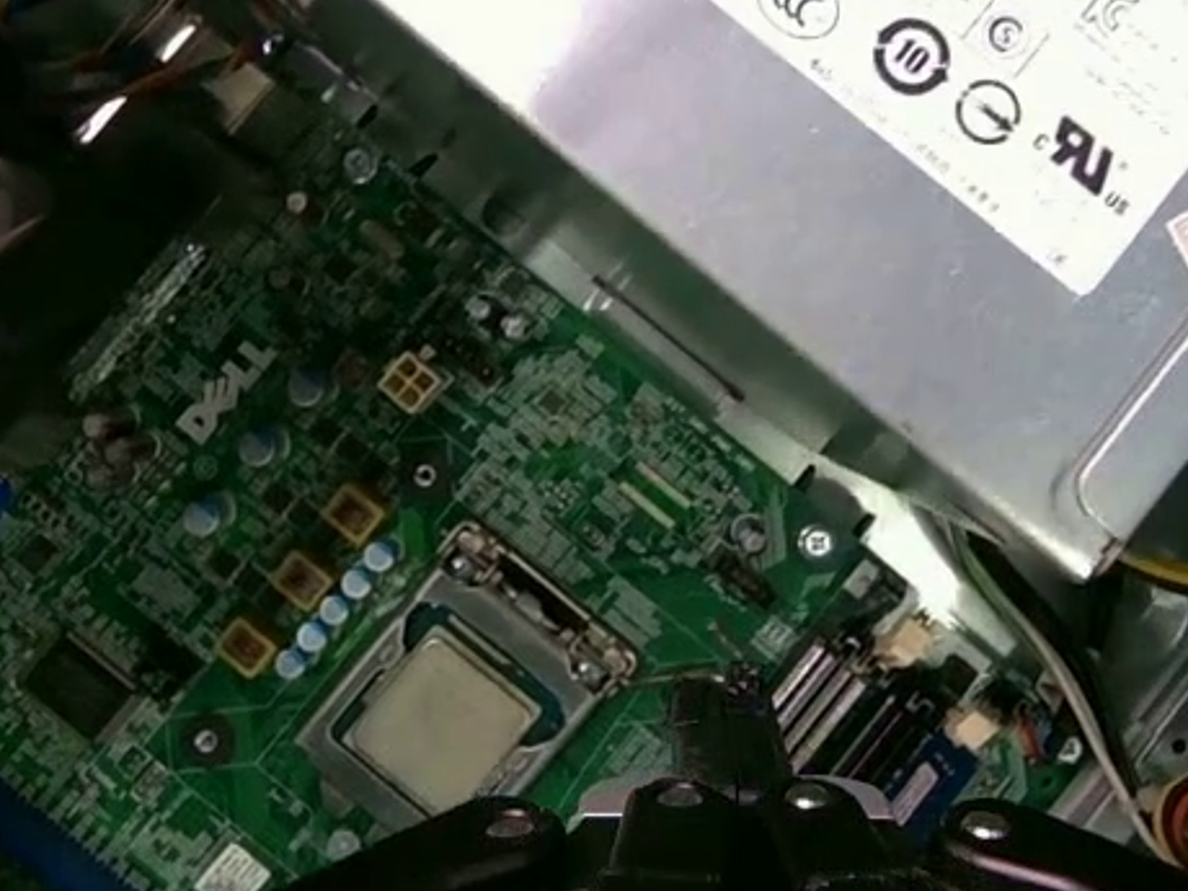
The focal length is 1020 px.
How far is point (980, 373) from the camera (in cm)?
8.9
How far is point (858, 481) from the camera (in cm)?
24.2
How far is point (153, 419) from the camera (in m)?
0.23
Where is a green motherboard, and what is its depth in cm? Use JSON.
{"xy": [362, 476], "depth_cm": 22.8}
